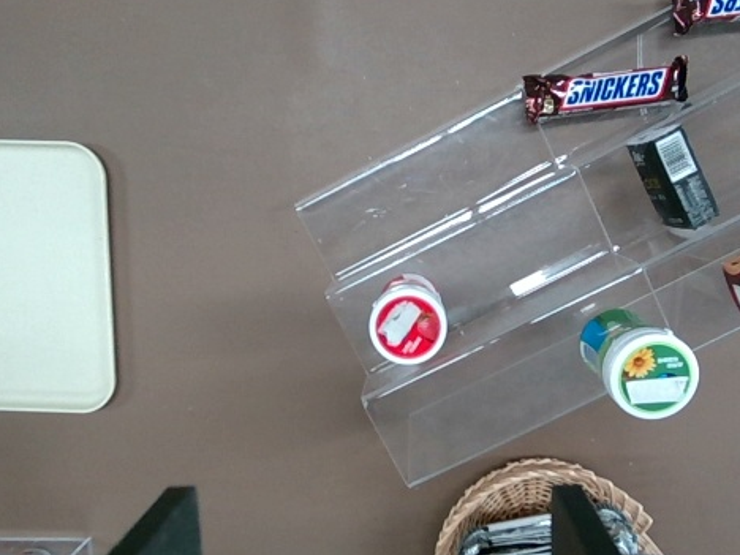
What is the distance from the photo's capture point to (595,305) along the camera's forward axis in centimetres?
53.3

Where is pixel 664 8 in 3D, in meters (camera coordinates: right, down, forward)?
(0.252, -0.231, 0.521)

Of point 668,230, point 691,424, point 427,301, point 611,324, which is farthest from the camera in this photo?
point 691,424

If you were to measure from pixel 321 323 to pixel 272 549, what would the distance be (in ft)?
0.785

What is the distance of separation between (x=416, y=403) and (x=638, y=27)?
387 mm

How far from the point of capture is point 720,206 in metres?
0.536

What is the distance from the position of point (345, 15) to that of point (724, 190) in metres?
0.368

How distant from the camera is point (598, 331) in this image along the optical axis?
1.245ft

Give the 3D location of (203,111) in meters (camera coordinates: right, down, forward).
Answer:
(-0.148, -0.148, 0.574)

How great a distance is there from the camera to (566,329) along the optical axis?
560 mm

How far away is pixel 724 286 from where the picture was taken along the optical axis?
42.7 cm

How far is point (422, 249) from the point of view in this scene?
56.7 centimetres

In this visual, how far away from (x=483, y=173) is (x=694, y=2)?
21.6 cm

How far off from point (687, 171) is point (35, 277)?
1.877 ft

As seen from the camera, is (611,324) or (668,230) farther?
(668,230)

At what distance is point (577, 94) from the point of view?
19.77 inches

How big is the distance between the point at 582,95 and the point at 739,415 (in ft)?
1.110

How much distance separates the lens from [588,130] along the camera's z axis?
539 mm

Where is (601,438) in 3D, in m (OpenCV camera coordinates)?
(0.224, 0.156, 0.593)

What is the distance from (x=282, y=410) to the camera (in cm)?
61.6

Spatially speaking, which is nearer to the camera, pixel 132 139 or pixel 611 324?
pixel 611 324

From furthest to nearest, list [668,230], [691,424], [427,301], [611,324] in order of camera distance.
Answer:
[691,424]
[668,230]
[427,301]
[611,324]

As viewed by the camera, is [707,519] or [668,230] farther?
[707,519]
